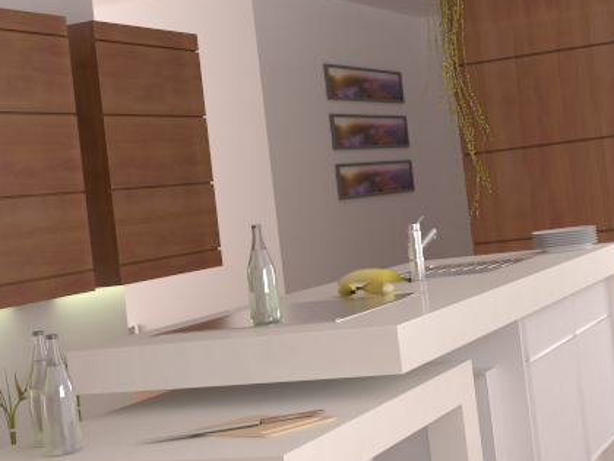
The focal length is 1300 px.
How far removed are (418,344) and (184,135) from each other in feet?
12.9

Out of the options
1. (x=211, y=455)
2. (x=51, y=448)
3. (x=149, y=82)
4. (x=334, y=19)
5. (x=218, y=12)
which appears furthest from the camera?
(x=334, y=19)

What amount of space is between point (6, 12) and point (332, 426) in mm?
3412

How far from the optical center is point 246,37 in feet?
26.7

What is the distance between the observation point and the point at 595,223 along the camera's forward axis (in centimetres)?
552

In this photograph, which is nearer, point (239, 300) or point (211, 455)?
point (211, 455)

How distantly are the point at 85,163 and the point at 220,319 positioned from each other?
111 inches

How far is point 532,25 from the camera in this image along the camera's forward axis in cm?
558

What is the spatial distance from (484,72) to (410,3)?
4311 mm

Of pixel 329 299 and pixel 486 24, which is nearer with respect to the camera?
pixel 329 299

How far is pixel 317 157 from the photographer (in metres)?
8.74

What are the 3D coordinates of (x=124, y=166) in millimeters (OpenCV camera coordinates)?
(-827, -299, 6053)

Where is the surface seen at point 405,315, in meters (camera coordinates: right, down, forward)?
(0.22, 0.19, 2.88)

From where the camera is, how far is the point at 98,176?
5.97 meters

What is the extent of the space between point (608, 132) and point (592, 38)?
411 millimetres

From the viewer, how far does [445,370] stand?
9.94 feet

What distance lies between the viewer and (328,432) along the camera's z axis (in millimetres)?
2438

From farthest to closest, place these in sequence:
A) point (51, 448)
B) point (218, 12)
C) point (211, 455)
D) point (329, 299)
1. point (218, 12)
2. point (329, 299)
3. point (51, 448)
4. point (211, 455)

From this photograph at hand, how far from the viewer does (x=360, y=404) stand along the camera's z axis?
2708mm

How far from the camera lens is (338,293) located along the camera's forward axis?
12.5 feet

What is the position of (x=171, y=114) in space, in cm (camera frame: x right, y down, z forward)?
(-66, -57, 645)

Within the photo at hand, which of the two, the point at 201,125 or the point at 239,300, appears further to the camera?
the point at 239,300

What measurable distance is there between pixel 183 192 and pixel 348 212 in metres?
2.77
